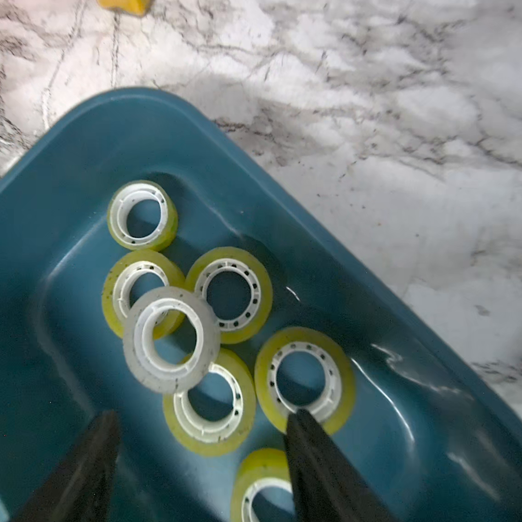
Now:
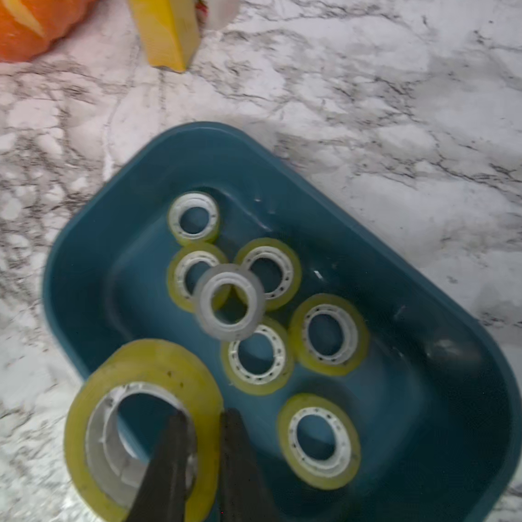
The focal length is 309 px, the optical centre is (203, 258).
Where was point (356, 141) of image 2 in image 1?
[365, 110]
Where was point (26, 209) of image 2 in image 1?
out of view
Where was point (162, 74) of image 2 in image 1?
[117, 19]
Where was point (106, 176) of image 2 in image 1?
hidden
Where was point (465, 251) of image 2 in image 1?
[505, 271]
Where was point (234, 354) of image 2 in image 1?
[181, 398]
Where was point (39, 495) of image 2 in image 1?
out of view
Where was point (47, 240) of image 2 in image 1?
out of view
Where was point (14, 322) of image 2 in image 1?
out of view
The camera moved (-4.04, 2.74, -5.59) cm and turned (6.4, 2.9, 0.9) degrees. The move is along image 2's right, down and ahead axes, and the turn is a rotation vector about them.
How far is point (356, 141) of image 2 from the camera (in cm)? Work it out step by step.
In image 1: (365, 110)
Lens distortion: small, but non-square pixels can throw off triangulation
Estimated depth ≈ 26.2 cm
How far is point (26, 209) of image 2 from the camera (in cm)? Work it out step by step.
In image 1: out of view, so can't triangulate
Estimated depth ≈ 28.8 cm
